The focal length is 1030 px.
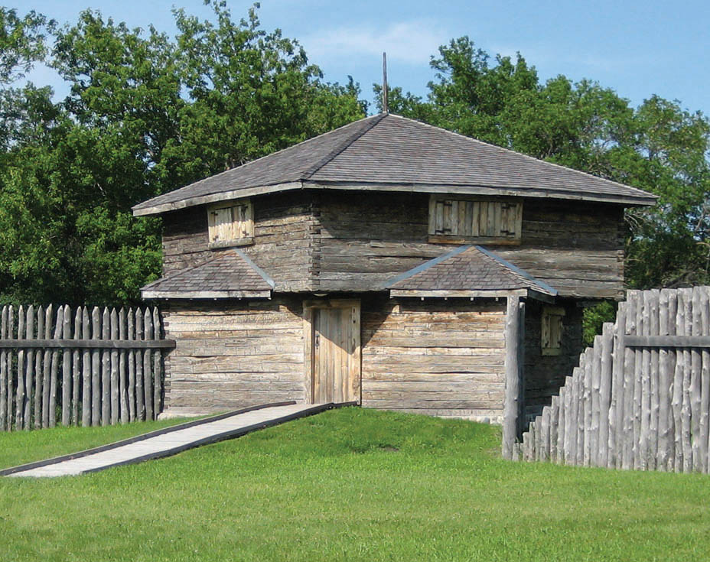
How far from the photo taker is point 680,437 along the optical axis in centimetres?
1330

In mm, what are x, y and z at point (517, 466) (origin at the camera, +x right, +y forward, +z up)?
(2283, 14398, -2600)

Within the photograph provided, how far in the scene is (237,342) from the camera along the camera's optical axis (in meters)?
21.9

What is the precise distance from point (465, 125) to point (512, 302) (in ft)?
95.9

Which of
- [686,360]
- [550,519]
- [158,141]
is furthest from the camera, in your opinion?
[158,141]

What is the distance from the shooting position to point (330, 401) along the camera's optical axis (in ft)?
70.5

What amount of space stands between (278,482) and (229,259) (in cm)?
1041

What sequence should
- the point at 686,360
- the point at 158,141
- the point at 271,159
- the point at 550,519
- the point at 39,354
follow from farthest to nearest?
the point at 158,141
the point at 271,159
the point at 39,354
the point at 686,360
the point at 550,519

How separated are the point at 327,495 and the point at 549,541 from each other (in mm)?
3296

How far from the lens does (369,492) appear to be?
12.0 metres

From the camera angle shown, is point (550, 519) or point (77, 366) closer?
point (550, 519)

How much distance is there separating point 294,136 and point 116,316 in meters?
19.5

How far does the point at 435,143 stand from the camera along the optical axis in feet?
80.2

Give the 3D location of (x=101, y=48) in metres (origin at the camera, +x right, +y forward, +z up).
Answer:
(-9.27, 37.47, 8.50)

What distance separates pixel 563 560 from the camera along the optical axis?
8609mm

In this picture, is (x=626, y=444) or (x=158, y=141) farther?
(x=158, y=141)

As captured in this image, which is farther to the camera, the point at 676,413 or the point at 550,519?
the point at 676,413

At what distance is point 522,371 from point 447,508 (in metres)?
5.13

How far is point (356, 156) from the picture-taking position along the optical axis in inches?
888

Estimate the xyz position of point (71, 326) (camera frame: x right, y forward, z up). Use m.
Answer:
(-6.14, 22.22, -0.98)

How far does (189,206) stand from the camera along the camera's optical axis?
23.6 m

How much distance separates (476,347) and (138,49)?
22.0 meters

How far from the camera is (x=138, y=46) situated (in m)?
37.8
